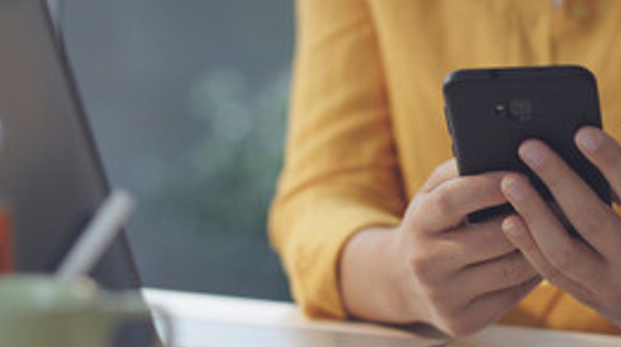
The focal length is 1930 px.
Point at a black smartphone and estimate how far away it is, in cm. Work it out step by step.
Pixel: (519, 120)
Opposite edges: (446, 117), (600, 122)
Apparent span = √((600 − 446)² + (122 − 117)²) = 154 px
Physical span ≈ 7.3 cm
Depth = focal length × physical span / apparent span = 1930 × 7.3 / 154 = 91.5 cm
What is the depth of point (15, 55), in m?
0.733
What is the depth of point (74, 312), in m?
0.629
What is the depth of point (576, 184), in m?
0.913
